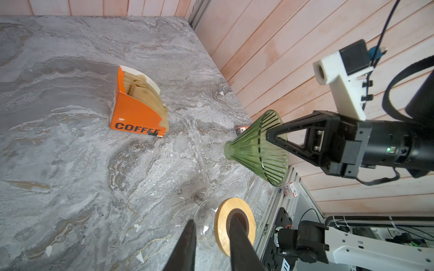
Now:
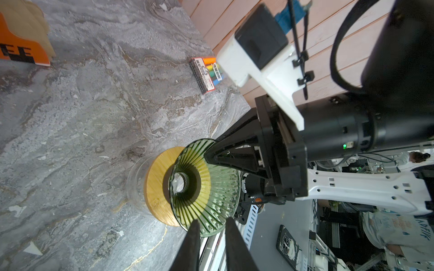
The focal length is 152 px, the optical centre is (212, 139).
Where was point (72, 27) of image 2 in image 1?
[174, 113]
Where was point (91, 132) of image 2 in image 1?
[176, 179]
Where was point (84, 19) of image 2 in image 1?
[180, 107]
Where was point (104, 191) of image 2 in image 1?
[179, 223]
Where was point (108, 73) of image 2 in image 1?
[189, 139]
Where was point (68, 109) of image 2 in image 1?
[167, 163]
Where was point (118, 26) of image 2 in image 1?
[196, 109]
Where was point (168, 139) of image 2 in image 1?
[219, 189]
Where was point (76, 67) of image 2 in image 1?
[173, 137]
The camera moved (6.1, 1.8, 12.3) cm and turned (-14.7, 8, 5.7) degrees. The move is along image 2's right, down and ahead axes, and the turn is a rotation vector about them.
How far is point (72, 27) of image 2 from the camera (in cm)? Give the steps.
Match in image 1: (174, 113)
Lens distortion: small, but non-square pixels can throw off triangulation
Depth ~ 25.7 cm
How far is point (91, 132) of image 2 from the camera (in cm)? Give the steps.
Match in image 1: (176, 179)
Lens distortion: small
Without the rotation = (176, 179) rotated by (14.7, -8, -5.7) degrees = (157, 144)
Parallax in x = 157 - 91 = 66 px
Pixels from centre = 157 - 212 = -55 px
Depth = (focal length * move right - pixels from centre * move ahead) / parallax = (152 * 6.1 - (-55) * 12.3) / 66 = (927.2 - (-676.5)) / 66 = 1603.7 / 66 = 24.3 cm
